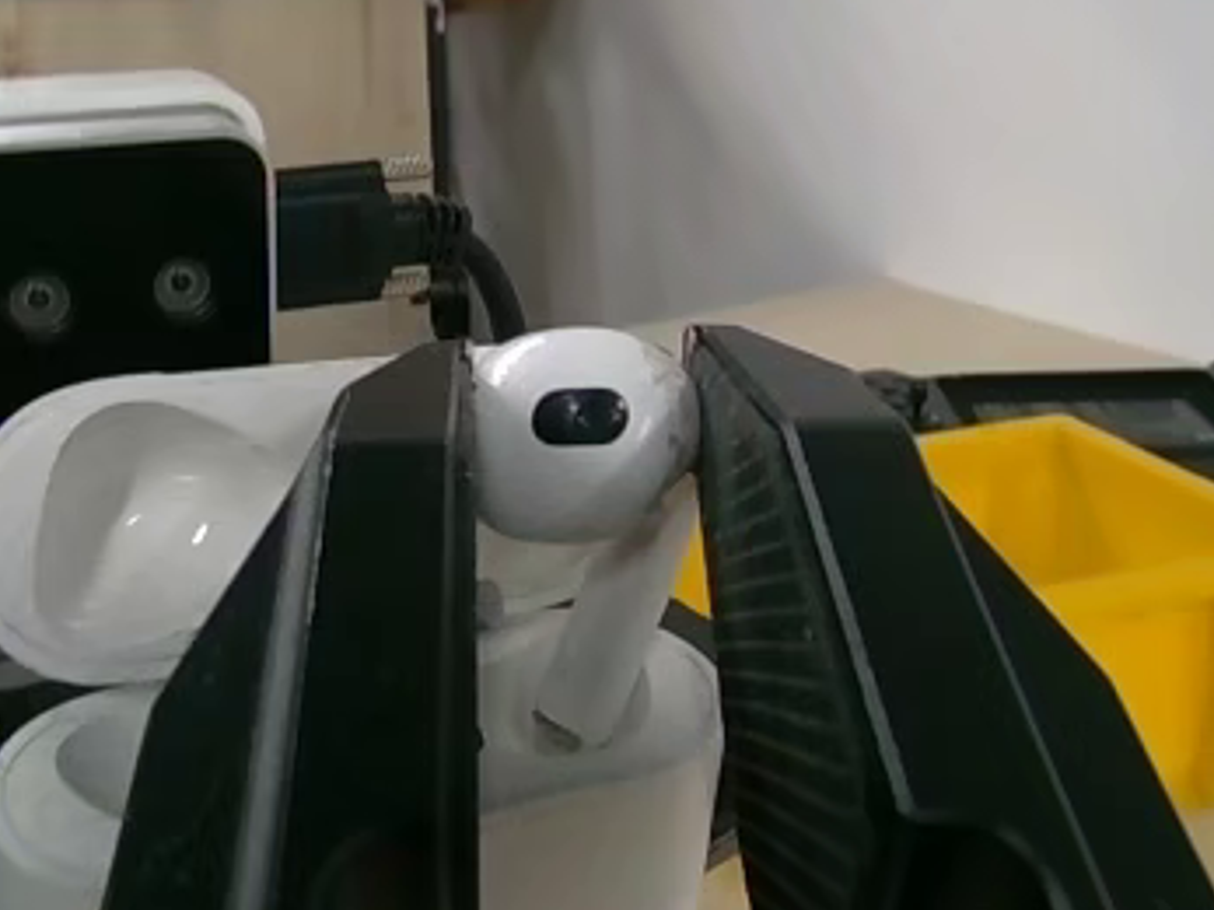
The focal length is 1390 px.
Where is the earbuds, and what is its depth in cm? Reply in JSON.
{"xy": [589, 428], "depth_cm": 9.2}
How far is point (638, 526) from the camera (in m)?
0.094
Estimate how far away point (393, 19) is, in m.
1.122
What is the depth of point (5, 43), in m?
0.993
